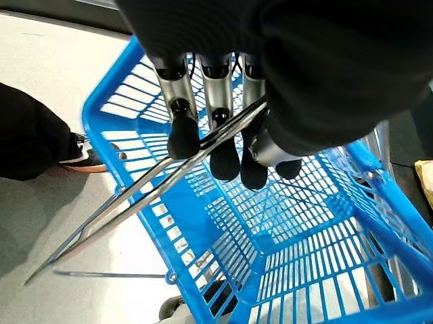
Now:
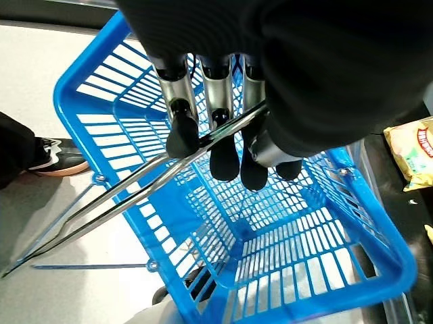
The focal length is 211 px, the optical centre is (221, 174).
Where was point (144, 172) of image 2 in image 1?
moved
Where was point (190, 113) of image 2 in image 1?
on the gripper
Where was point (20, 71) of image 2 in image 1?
[64, 68]
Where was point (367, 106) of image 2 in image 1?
on the gripper
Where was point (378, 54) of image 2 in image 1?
on the gripper
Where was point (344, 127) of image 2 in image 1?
on the gripper
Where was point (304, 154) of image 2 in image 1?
on the gripper
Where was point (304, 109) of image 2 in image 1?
on the gripper
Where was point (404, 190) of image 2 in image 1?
out of view
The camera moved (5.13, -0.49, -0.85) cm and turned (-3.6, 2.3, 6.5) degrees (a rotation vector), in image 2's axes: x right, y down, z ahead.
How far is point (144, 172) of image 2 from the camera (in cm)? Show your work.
In image 1: it moved, so can't triangulate
Depth by eye ≈ 15.7 cm
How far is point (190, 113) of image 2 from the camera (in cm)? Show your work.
In image 1: it moves with the camera, so can't triangulate
Depth by eye ≈ 12.3 cm
